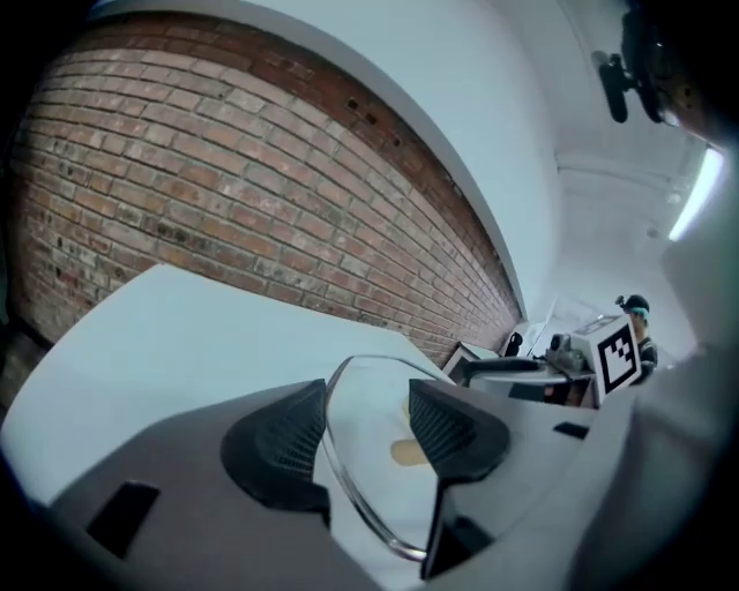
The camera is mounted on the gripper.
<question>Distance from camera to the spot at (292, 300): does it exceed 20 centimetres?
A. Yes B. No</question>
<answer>A</answer>
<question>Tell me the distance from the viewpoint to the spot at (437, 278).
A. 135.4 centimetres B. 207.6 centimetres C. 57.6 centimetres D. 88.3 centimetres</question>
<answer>D</answer>
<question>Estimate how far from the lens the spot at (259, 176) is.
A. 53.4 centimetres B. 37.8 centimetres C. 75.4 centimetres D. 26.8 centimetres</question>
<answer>B</answer>
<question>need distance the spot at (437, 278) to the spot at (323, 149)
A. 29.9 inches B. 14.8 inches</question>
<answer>A</answer>
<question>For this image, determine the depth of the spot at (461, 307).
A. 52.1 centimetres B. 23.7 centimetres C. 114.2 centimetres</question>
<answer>C</answer>
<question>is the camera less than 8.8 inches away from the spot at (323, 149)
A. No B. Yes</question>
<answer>A</answer>
